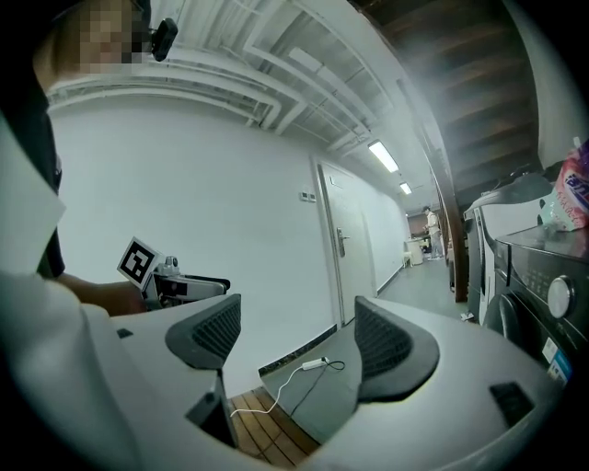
> What depth would a depth sensor at the camera report for the spot at pixel (379,266) in centimetres?
222.5
> What depth does the camera see the spot at pixel (193,249) at in centimetres?
74.2
> Farther one, the spot at pixel (216,272) or the spot at pixel (334,216)?
spot at pixel (334,216)
> Tell me how far into the scene the spot at pixel (245,148) sits, measured from the camera. Measure in centimetres.
109.6
